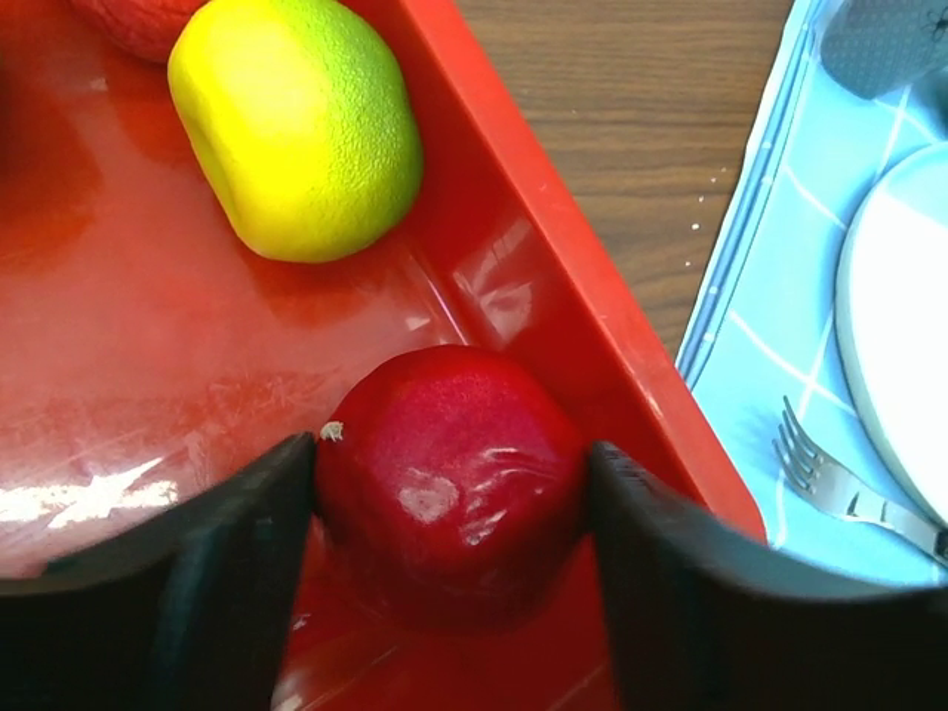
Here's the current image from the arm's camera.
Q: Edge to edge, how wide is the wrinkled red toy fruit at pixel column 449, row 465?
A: Probably around 2 inches.
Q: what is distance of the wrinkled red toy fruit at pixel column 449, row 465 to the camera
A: I'd estimate 5 inches.
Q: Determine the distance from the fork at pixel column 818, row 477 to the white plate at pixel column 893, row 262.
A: Looks like 4 inches.
